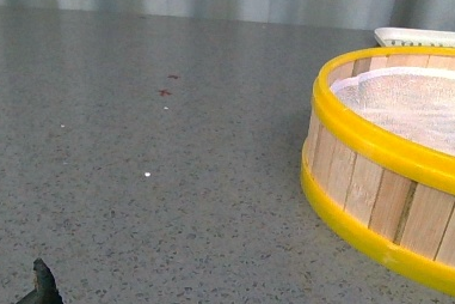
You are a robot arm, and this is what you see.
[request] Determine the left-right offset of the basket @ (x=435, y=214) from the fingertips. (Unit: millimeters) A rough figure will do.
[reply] right by 94 millimetres
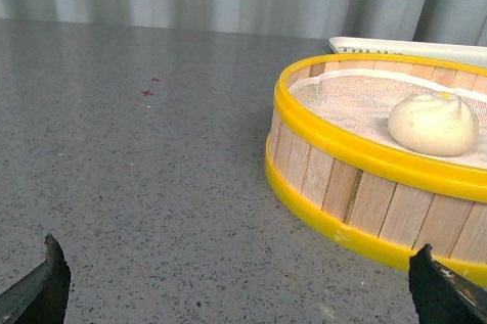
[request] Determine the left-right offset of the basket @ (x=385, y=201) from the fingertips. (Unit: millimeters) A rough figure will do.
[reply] right by 91 millimetres
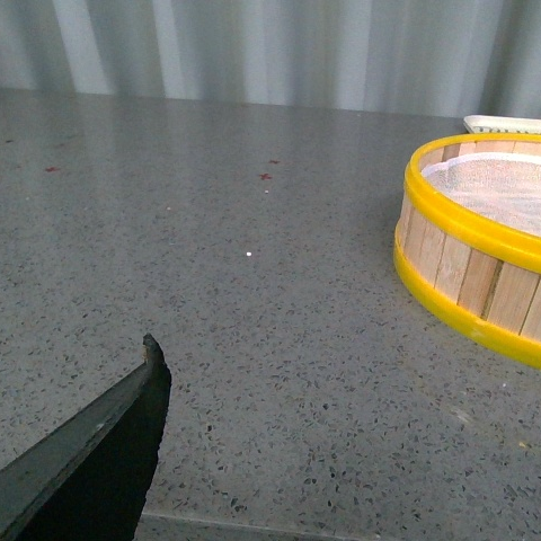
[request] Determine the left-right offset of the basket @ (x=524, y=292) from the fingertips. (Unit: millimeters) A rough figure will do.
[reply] right by 95 millimetres
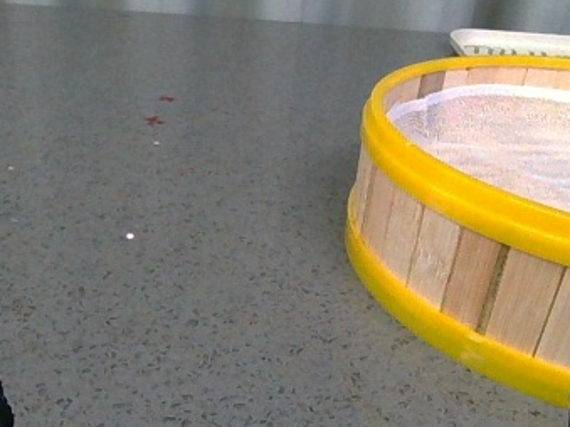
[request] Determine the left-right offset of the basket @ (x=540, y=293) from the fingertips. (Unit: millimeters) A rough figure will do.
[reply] right by 95 millimetres
